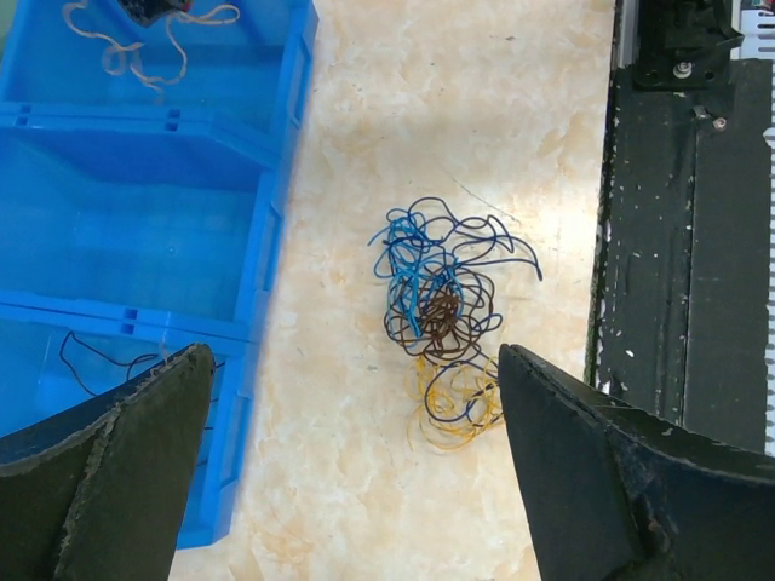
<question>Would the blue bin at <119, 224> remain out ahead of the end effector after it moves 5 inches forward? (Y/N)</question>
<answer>Y</answer>
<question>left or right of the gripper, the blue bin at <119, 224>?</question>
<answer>left</answer>
